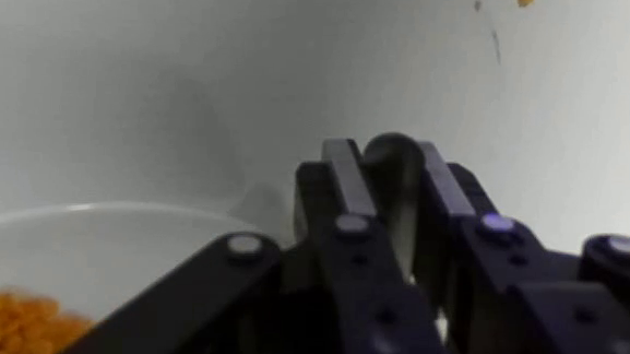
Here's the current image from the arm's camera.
camera depth of the surface at (333, 92): 177 mm.
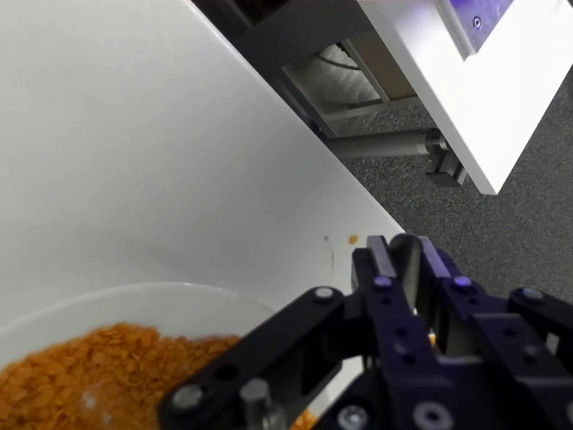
camera depth of the surface at (55, 151): 158 mm.
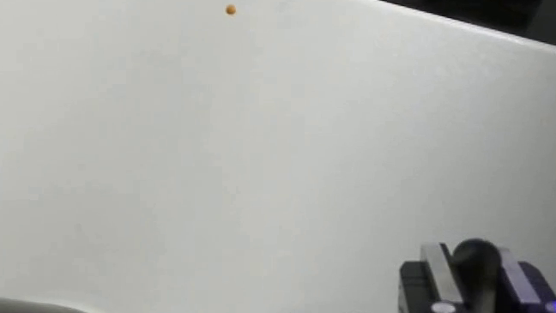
camera depth of the surface at (77, 29): 275 mm.
